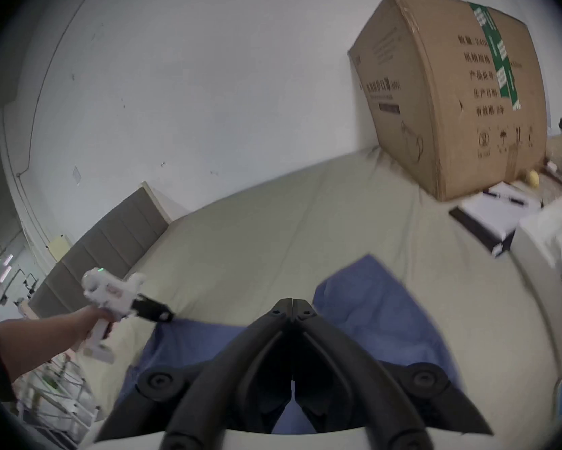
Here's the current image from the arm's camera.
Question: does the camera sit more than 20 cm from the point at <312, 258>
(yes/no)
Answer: Yes

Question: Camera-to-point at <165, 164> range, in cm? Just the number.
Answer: 110

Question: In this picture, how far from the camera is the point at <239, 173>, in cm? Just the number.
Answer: 107

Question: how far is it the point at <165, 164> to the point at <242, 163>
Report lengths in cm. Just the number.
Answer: 57

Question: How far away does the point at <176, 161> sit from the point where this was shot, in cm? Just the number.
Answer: 108

